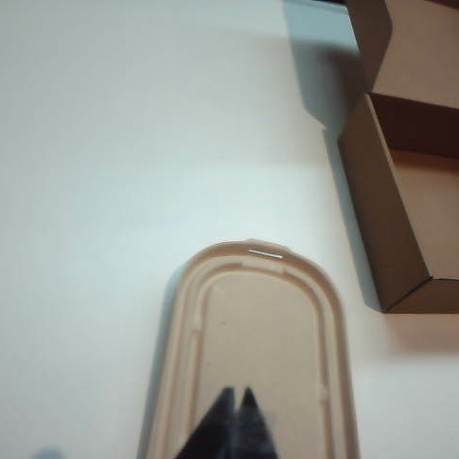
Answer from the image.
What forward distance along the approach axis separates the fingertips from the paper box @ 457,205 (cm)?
33.7

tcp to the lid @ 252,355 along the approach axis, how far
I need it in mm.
147

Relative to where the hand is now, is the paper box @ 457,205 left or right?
right

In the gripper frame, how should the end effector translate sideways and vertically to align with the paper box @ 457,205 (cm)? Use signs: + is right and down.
[18.7, 11.2]

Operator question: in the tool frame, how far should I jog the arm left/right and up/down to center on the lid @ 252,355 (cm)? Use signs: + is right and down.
[-1.0, 13.2]

